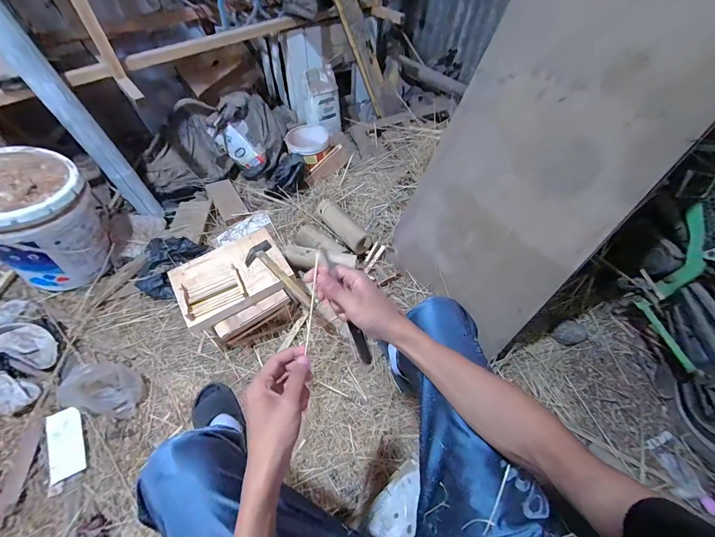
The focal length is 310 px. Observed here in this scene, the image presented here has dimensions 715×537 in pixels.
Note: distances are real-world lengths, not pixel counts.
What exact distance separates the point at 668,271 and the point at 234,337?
1.236 meters

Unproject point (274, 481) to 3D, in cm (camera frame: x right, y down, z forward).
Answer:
(-8.0, 20.5, 29.9)

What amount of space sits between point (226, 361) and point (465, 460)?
704mm

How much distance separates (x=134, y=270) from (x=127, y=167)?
343mm

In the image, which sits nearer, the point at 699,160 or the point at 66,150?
the point at 699,160

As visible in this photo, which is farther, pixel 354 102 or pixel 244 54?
pixel 354 102

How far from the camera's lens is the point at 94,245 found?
96.8 cm

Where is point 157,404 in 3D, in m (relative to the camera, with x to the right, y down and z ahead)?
(-0.533, 0.363, 0.826)

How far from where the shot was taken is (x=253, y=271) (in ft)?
2.799

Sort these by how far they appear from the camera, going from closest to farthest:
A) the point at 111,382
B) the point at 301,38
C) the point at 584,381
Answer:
the point at 111,382
the point at 584,381
the point at 301,38

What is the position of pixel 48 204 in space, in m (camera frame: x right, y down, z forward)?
(-0.790, -0.164, 0.791)

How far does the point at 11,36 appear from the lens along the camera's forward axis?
2.431ft

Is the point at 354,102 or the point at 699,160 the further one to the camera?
the point at 354,102

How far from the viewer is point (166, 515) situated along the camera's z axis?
0.318m

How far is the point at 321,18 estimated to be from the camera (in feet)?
4.112

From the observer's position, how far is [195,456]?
353 mm

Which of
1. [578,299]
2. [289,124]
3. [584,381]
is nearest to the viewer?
[584,381]

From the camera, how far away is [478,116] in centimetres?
81.4

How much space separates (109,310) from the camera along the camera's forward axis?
38.29 inches

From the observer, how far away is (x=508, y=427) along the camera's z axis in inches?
14.42

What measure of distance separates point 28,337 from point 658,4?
154.4cm

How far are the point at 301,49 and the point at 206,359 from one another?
120.8cm

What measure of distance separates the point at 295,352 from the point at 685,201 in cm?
110.1
